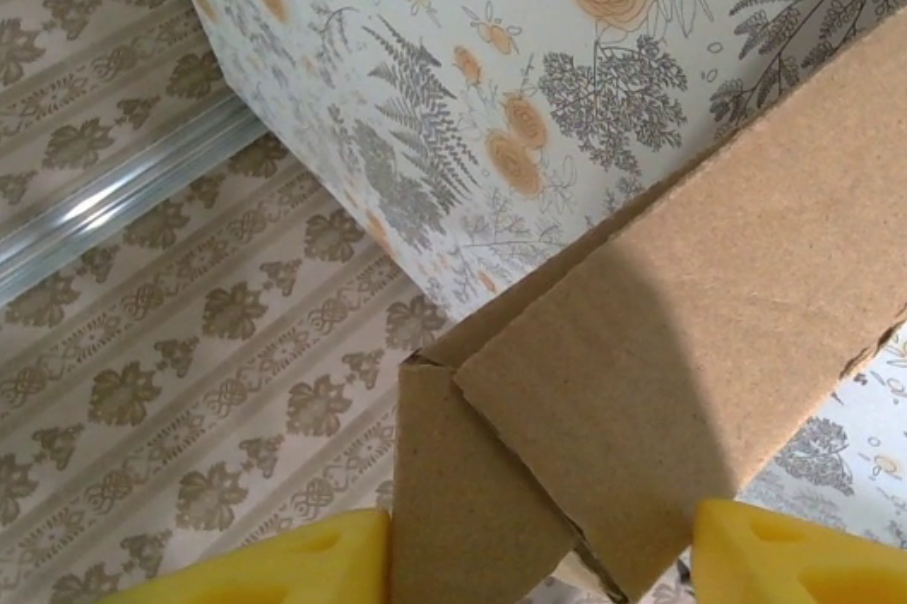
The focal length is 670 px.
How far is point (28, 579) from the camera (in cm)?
61.9
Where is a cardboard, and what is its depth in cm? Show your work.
Location: (628, 384)
Opposite edges: (625, 207), (790, 435)
Span in pixels = √((790 − 625)² + (435 − 207)²) = 281 px
Physical span ≈ 4.4 cm
Depth = focal length × physical span / span in pixels = 670 × 4.4 / 281 = 10.5 cm
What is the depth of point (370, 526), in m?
0.083
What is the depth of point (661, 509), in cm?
9.4
